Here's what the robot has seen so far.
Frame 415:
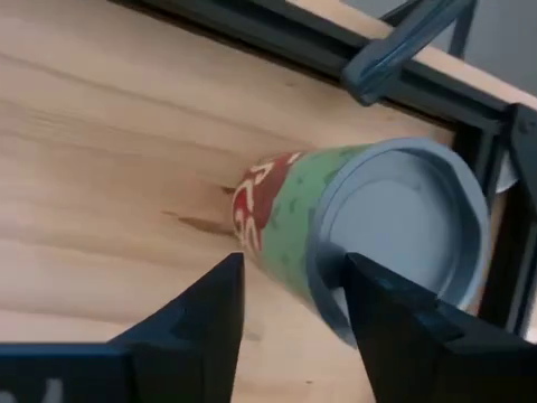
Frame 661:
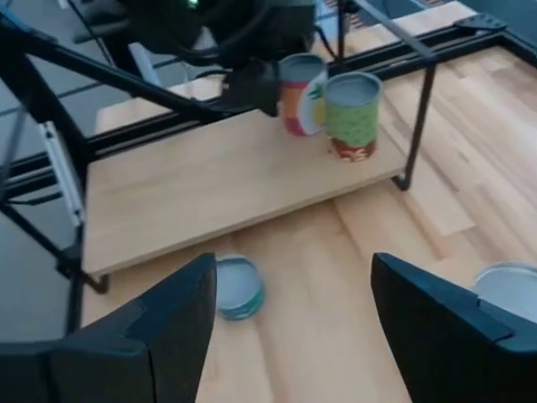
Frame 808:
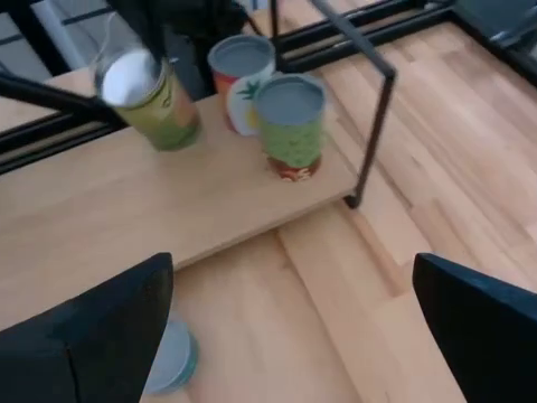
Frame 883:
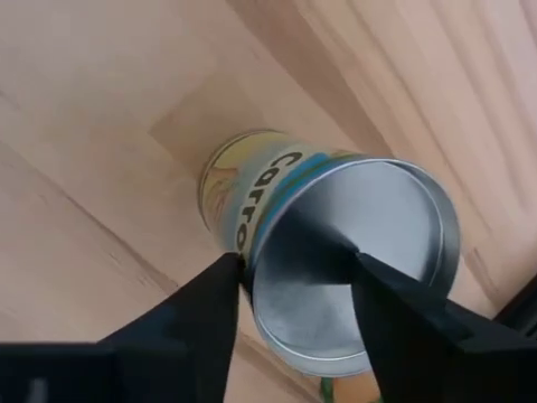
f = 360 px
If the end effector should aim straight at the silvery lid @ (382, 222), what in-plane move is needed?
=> Move 2.4 centimetres right and 1.3 centimetres up.
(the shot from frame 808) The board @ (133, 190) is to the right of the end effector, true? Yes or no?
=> No.
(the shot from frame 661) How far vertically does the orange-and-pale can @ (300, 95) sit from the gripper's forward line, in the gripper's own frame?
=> Go 2.3 centimetres up.
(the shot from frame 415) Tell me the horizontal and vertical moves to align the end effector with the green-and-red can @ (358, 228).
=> Move the gripper 1.8 centimetres right and 1.0 centimetres up.
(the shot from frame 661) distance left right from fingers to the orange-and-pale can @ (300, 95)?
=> Something like 3.4 centimetres right.
